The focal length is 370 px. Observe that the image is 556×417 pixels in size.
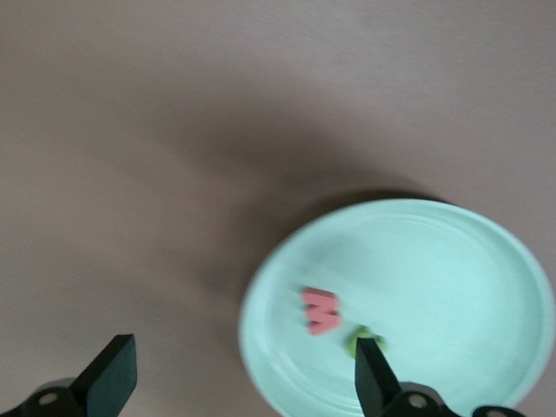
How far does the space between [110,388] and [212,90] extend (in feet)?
0.553

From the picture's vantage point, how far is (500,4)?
202mm

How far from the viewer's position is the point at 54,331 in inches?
11.59

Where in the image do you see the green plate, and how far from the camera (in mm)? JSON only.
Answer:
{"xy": [463, 257], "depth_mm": 246}

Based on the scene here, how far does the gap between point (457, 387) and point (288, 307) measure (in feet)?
0.461

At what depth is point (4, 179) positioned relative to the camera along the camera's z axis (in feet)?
0.836

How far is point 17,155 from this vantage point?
24.9 centimetres

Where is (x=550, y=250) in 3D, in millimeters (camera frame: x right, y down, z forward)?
(180, 28, 246)

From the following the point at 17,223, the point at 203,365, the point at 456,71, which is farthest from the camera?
the point at 203,365

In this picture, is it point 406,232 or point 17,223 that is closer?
point 406,232

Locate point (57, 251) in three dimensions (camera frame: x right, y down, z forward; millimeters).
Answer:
(-162, 32, 271)

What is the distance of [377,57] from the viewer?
215mm

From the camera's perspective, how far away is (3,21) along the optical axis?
0.726ft

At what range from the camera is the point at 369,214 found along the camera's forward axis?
0.231m

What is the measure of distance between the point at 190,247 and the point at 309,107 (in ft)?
0.409

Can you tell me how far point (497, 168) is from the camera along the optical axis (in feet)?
0.758

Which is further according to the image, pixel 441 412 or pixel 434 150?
pixel 434 150

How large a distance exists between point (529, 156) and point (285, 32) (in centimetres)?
16.5
